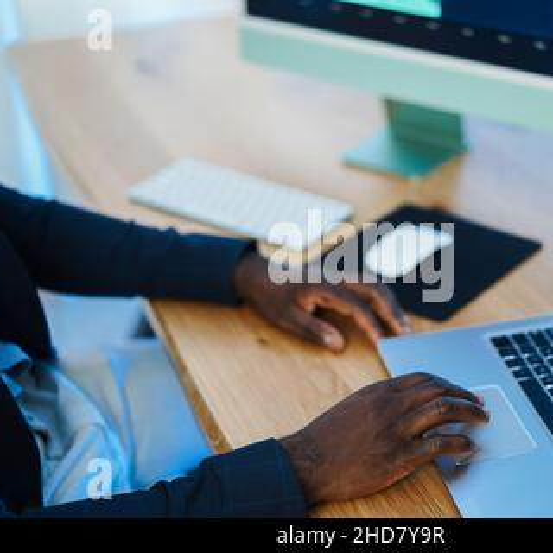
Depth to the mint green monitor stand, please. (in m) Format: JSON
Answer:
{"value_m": 1.94}
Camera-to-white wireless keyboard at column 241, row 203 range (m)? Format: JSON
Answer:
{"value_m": 1.79}
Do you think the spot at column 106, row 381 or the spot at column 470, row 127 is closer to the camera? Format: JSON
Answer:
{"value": "spot at column 106, row 381"}
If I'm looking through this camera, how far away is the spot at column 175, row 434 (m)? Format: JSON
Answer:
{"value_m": 1.68}
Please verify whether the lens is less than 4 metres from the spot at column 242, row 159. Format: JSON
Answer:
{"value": true}
